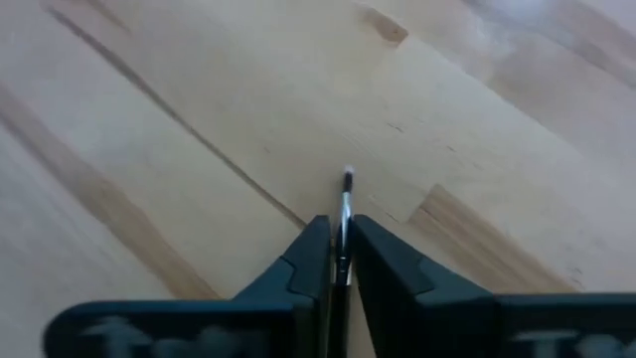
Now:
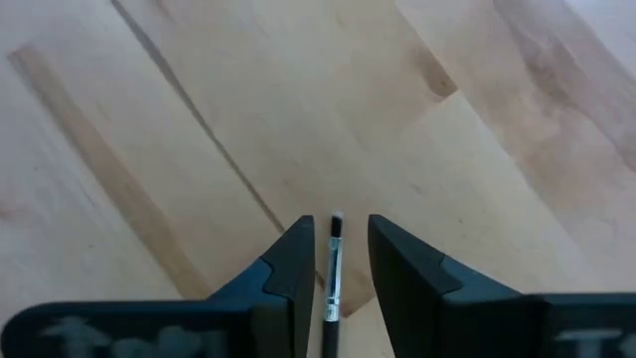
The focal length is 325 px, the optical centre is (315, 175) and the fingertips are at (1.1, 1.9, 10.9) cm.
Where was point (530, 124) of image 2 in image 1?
[486, 49]
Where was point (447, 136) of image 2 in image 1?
[413, 75]
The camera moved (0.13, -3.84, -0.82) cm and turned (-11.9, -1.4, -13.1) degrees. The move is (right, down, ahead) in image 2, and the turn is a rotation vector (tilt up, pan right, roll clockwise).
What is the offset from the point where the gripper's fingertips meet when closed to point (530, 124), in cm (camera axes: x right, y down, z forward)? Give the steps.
Same point in image 1: (486, 49)
Lens distortion: small
With the camera's turn undone = (486, 49) rotated by (11.9, 1.4, 13.1) degrees = (549, 12)
Parallax in y = 12 - 124 = -112 px
Pixels from centre = 12 - 175 = -163 px
Depth = (focal length · move down - pixels from centre · move ahead) / parallax = (325 · (-3.84) - (-163) · (-0.82)) / (-112) = (-1248 - 133.66) / (-112) = -1381.66 / (-112) = 12.3 cm
Right of the camera = (x - centre x) · depth / focal length = (530 - 315) · 12.3 / 325 = 8.1 cm
Down from the camera = (y - centre y) · depth / focal length = (124 - 175) · 12.3 / 325 = -1.9 cm
From the fingertips = (right, down, depth) - fingertips = (8.1, -1.9, 12.3) - (1.1, 1.9, 10.9) = (7.0, -3.8, 1.4) cm
Would closing now pinch that exact spot? no
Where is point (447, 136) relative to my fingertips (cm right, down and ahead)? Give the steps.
Same point in image 1: (413, 75)
Lens distortion: small
With the camera's turn undone = (413, 75) rotated by (11.9, 1.4, 13.1) degrees = (461, 24)
Parallax in y = 24 - 136 = -112 px
Pixels from centre = 24 - 175 = -151 px
Depth = (focal length · move down - pixels from centre · move ahead) / parallax = (325 · (-3.84) - (-151) · (-0.82)) / (-112) = (-1248 - 123.82) / (-112) = -1371.82 / (-112) = 12.2 cm
Right of the camera = (x - centre x) · depth / focal length = (447 - 315) · 12.2 / 325 = 5.0 cm
Down from the camera = (y - centre y) · depth / focal length = (136 - 175) · 12.2 / 325 = -1.5 cm
From the fingertips = (right, down, depth) - fingertips = (5.0, -1.5, 12.2) - (1.1, 1.9, 10.9) = (3.9, -3.4, 1.3) cm
Would closing now pinch that exact spot? no
